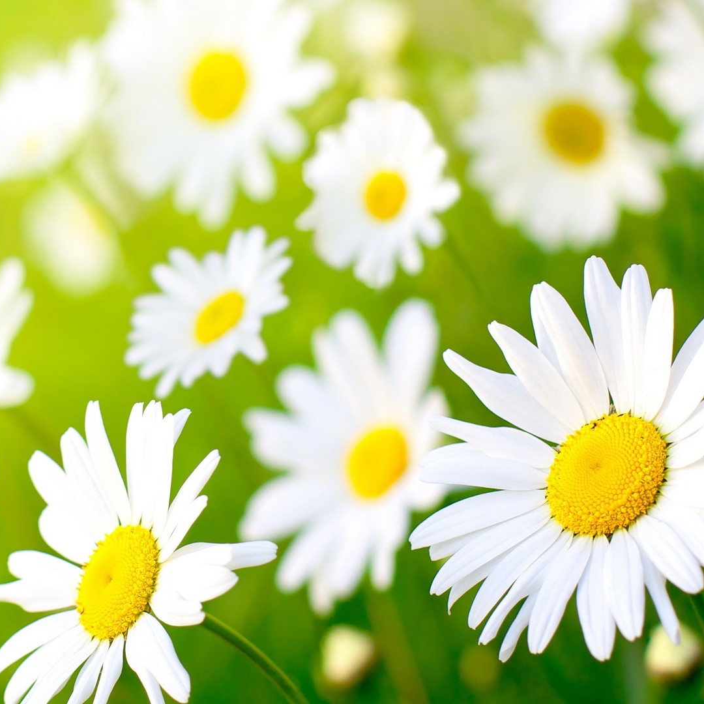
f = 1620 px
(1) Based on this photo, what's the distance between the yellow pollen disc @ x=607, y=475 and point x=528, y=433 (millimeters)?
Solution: 14
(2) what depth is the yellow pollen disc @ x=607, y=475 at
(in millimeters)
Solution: 191
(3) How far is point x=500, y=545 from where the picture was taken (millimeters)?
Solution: 193
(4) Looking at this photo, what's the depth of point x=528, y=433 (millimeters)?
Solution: 202
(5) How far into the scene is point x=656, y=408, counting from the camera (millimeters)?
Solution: 193
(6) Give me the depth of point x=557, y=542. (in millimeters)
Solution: 194
